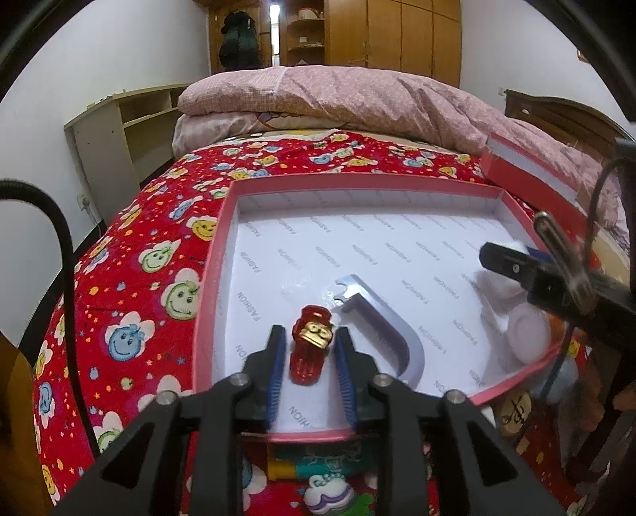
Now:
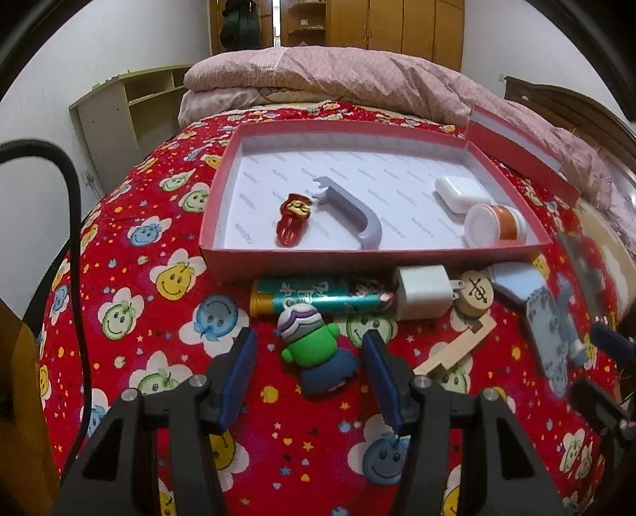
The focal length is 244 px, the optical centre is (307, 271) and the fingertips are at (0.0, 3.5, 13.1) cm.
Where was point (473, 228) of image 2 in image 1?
[519, 331]
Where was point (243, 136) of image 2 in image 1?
[239, 195]
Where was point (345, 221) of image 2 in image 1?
[378, 339]
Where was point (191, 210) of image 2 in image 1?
[177, 317]
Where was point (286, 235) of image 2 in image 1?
[304, 370]
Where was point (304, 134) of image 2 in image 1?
[317, 192]
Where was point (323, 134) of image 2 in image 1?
[341, 192]
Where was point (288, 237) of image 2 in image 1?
[306, 372]
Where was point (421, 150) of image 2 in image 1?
[453, 205]
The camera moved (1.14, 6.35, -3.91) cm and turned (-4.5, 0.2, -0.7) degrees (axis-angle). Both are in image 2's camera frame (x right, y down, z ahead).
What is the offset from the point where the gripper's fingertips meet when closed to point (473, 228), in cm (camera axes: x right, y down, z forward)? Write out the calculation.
Same point in image 1: (519, 331)
Lens distortion: too large to triangulate
Depth: about 15.3 cm
Right of the camera: about 12.7 cm
Down from the camera: about -3.3 cm
From the fingertips = (right, down, depth) - fingertips = (12.7, -3.3, 15.3) - (0.0, 3.5, 13.1) = (12.7, -6.8, 2.2) cm
If I closed now, would that point be between the fingertips? no
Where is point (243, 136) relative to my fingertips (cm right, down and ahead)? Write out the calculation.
Same point in image 1: (239, 195)
Lens distortion: too large to triangulate
Depth: about 21.5 cm
Right of the camera: about -6.6 cm
Down from the camera: about -13.8 cm
From the fingertips = (right, down, depth) - fingertips = (-6.6, -13.8, 21.5) - (0.0, 3.5, 13.1) = (-6.6, -17.3, 8.4) cm
If I closed now, would that point be between the fingertips? no
